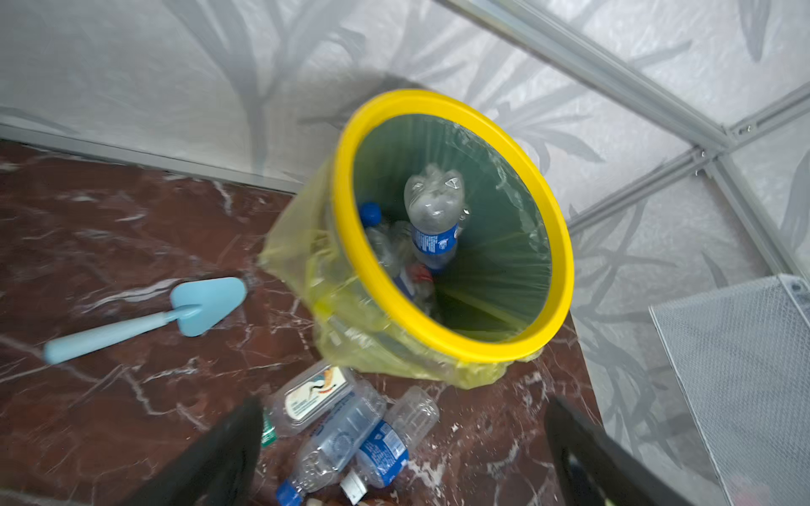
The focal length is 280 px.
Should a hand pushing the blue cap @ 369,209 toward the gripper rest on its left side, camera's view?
Yes.
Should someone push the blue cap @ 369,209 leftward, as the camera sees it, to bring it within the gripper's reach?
No.
